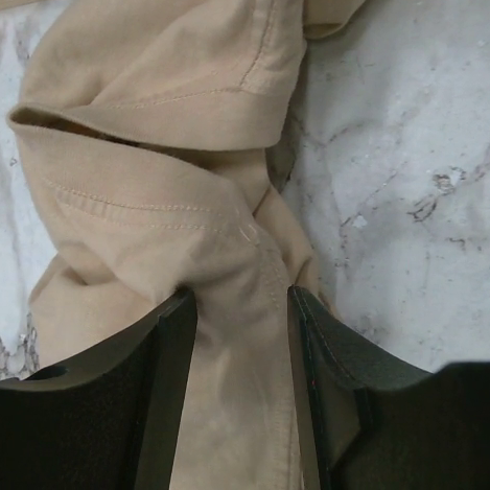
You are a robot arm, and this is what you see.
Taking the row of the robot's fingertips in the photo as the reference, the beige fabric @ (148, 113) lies above it.
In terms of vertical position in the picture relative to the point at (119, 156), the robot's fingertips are further down.
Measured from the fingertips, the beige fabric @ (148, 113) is 0.080 metres away.
